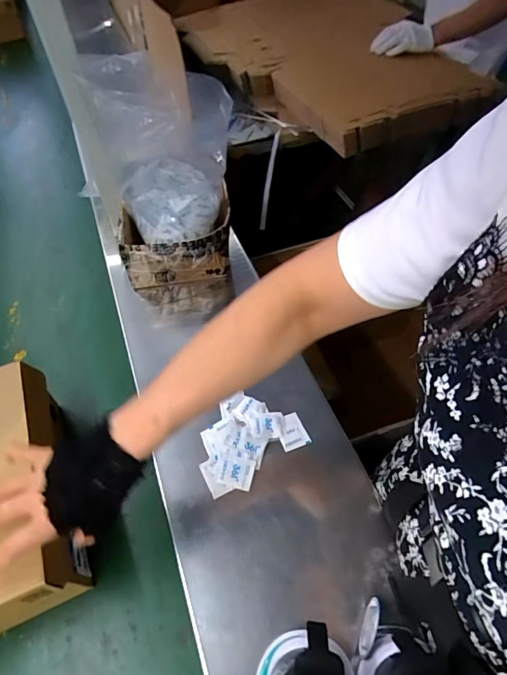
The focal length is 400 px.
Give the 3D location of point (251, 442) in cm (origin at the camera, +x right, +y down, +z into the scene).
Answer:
(-0.2, 13.0, 49.9)

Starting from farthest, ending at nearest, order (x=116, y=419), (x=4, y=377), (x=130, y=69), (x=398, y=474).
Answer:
(x=130, y=69) > (x=4, y=377) > (x=398, y=474) > (x=116, y=419)

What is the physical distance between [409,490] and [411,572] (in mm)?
66

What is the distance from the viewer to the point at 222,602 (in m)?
0.412

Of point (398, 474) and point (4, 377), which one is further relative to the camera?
point (4, 377)

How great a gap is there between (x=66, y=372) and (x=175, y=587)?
33.7cm

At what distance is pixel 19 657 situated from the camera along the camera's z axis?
1.360 ft

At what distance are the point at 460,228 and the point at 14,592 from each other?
1.399 feet

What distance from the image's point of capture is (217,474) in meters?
0.479

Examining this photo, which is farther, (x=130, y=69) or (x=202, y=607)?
(x=130, y=69)

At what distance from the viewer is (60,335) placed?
639 millimetres

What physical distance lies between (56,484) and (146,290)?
0.394 meters

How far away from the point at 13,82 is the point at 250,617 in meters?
1.507

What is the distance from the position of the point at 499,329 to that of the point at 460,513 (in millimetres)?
98

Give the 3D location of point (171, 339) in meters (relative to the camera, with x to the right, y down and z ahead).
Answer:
(-0.152, 0.004, 0.751)

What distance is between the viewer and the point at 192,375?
12.93 inches

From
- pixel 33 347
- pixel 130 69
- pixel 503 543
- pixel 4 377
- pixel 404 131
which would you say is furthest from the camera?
pixel 404 131

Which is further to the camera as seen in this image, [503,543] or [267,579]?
[267,579]

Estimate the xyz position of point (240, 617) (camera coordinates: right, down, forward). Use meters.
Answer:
(-0.013, 0.282, 0.406)

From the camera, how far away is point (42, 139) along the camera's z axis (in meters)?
0.992

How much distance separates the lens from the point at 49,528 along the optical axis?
0.320 metres

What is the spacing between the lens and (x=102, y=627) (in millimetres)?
426

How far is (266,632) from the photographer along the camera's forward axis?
40.3 centimetres
